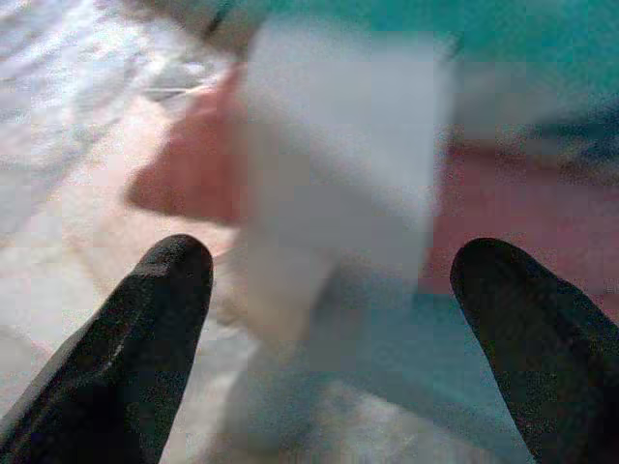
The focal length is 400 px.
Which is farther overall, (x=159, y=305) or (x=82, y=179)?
(x=82, y=179)

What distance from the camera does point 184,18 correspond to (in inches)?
32.59

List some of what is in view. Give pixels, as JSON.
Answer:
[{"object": "pink underside", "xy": [542, 202]}, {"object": "white tag", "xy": [339, 165]}]

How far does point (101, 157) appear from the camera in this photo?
57.3 cm

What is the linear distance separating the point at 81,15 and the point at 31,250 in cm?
55.0

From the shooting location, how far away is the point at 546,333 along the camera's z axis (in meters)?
0.07

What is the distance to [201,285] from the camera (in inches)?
3.57

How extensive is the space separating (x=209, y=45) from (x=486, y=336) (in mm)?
843

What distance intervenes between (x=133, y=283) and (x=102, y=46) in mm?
830

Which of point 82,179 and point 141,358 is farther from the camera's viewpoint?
point 82,179

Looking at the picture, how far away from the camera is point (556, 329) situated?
6.7 cm

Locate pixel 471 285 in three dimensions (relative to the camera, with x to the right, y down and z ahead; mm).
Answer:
(38, 13, 95)

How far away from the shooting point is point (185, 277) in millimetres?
80

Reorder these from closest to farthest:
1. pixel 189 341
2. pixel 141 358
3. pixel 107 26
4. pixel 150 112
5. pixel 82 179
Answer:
pixel 141 358 < pixel 189 341 < pixel 82 179 < pixel 150 112 < pixel 107 26

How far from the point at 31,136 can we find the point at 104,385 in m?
0.66

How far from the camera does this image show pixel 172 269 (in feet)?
0.26

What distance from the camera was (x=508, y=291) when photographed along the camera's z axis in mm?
82

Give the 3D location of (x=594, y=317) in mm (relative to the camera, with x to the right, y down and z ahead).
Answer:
(47, 14, 66)
